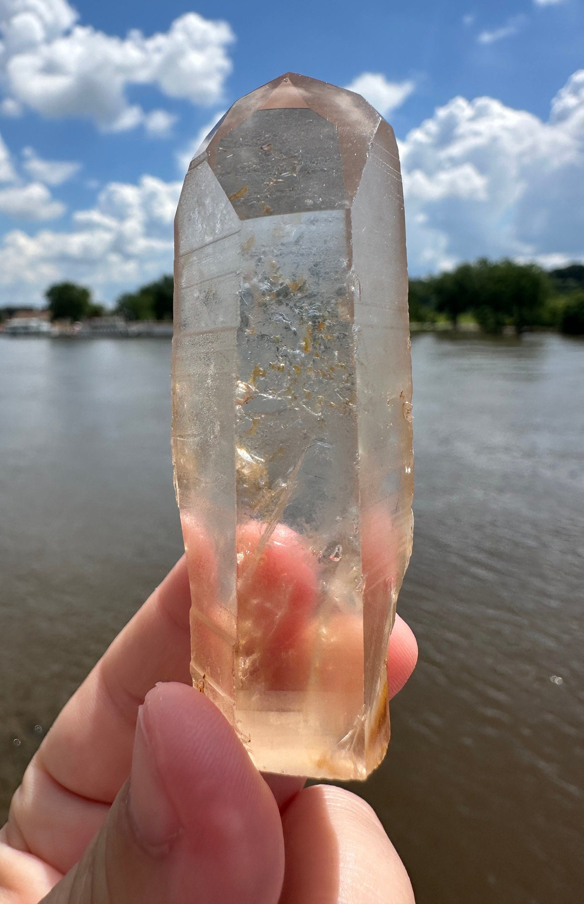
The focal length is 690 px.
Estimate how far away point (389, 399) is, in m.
0.085
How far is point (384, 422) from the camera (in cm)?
8.4
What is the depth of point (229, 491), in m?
0.083
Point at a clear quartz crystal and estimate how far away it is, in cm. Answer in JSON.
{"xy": [292, 420], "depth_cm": 8.0}
